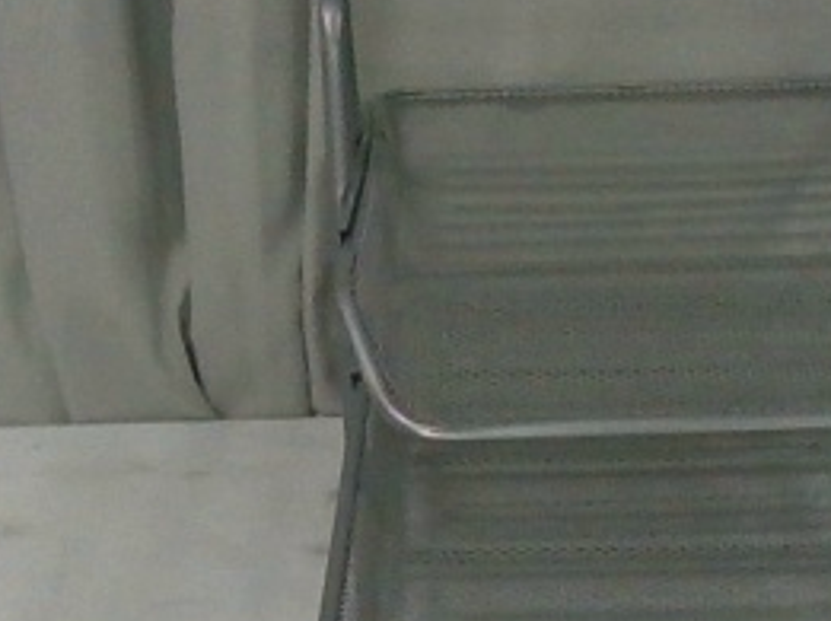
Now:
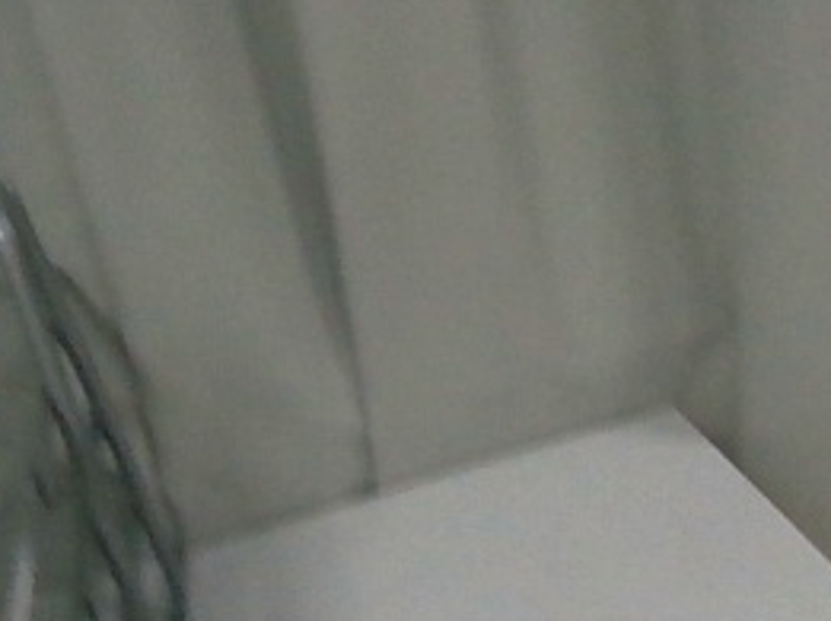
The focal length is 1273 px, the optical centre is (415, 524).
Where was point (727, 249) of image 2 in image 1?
out of view
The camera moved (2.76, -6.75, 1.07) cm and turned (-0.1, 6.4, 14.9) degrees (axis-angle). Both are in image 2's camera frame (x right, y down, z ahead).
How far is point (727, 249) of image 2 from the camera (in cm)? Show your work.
In image 1: out of view, so can't triangulate
Depth by eye ≈ 71.2 cm
